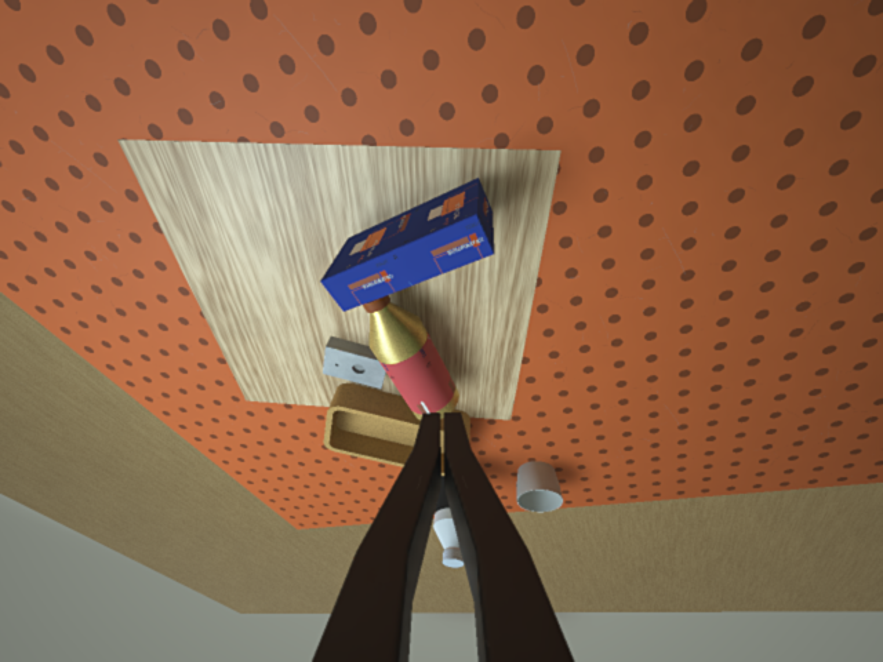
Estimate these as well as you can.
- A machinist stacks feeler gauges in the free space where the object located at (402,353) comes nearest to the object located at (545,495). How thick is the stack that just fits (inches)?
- 8.6 in.
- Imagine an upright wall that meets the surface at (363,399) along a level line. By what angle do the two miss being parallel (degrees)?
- 0 deg.
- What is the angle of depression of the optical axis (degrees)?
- 51 deg.
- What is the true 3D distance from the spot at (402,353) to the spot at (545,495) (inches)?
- 16.1 in.
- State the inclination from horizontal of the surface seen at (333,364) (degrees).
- 0 deg.
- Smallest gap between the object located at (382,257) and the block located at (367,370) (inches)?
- 4.7 in.
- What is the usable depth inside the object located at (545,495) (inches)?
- 1.7 in.
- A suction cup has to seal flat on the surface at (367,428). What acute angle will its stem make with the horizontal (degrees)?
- 89 deg.
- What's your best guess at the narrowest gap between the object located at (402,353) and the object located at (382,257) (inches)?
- 0.8 in.
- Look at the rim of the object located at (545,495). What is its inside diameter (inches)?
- 2.7 in.
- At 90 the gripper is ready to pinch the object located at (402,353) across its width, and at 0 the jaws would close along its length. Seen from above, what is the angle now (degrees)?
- 69 deg.
